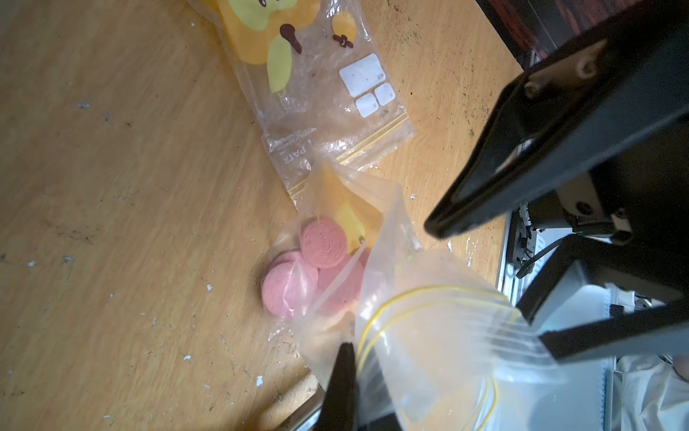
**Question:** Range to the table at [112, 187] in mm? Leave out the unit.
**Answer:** 155

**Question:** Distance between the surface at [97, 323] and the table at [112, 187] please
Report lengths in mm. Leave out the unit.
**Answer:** 79

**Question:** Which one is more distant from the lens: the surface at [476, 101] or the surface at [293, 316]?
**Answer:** surface at [476, 101]

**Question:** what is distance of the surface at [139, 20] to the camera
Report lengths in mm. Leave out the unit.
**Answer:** 167

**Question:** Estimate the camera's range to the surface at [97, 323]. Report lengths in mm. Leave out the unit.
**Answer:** 149

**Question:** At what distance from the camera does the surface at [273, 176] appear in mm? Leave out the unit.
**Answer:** 210

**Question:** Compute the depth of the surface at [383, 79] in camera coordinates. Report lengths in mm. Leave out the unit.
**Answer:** 280

